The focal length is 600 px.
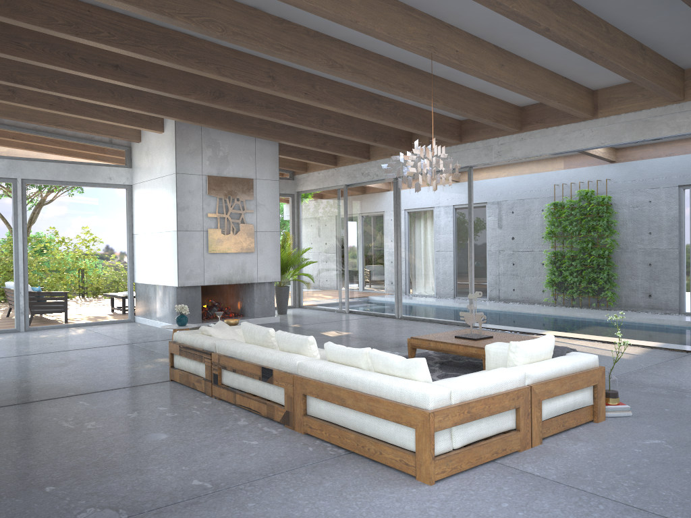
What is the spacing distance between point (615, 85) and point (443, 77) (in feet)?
7.60

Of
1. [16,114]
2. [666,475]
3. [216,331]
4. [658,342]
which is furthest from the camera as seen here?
[16,114]

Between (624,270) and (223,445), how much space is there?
34.7ft

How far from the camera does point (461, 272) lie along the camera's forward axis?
10.4 meters

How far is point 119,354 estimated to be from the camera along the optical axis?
7.97 metres

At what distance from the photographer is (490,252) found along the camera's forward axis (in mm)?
14955

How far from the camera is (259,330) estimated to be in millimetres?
5291

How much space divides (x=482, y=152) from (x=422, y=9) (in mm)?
4056

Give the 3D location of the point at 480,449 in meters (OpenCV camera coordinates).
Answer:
(0.83, 1.17, 3.68)

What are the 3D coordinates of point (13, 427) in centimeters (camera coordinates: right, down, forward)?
(-258, 132, 466)

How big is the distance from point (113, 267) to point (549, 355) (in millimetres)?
9237

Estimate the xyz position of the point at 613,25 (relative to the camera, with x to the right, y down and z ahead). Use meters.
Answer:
(2.80, -2.44, 6.26)

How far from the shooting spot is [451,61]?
21.2ft

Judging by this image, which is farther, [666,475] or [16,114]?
[16,114]

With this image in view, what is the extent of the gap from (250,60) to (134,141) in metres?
4.65

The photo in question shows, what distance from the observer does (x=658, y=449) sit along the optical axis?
395cm

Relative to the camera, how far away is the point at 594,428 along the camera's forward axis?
4427mm

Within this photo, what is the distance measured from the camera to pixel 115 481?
3.53 meters

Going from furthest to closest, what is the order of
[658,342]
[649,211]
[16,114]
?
1. [649,211]
2. [16,114]
3. [658,342]

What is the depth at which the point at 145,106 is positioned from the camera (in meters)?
9.10

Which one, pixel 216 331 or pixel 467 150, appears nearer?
pixel 216 331

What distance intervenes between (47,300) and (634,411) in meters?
9.74
